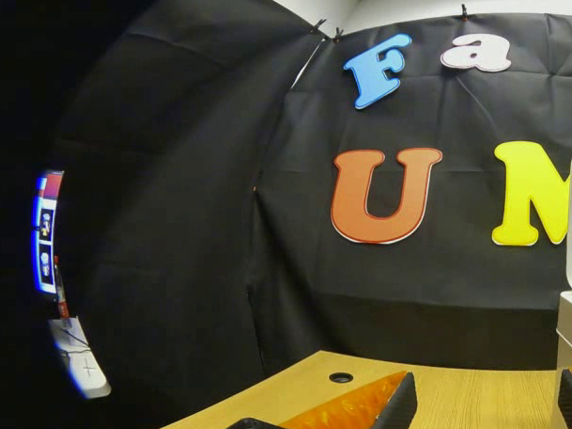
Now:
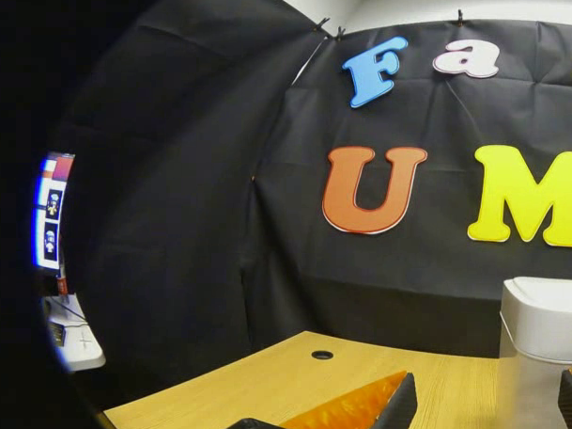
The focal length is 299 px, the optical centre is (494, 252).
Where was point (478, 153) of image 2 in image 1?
[498, 151]
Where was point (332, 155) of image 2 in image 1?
[339, 160]
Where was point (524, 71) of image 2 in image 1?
[538, 63]
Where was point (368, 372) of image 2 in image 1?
hidden
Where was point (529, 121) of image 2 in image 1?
[548, 115]
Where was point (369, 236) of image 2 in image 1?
[384, 246]
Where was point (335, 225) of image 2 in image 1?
[346, 235]
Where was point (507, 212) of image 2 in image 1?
[534, 212]
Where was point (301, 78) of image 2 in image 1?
[301, 82]
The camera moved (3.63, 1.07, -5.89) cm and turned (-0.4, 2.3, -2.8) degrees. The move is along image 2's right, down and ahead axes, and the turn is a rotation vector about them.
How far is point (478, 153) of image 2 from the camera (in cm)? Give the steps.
In image 1: (498, 151)
Lens distortion: too large to triangulate
Depth by eye ≈ 74.3 cm
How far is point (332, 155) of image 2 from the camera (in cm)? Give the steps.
In image 1: (339, 160)
Lens distortion: too large to triangulate
Depth by eye ≈ 71.8 cm
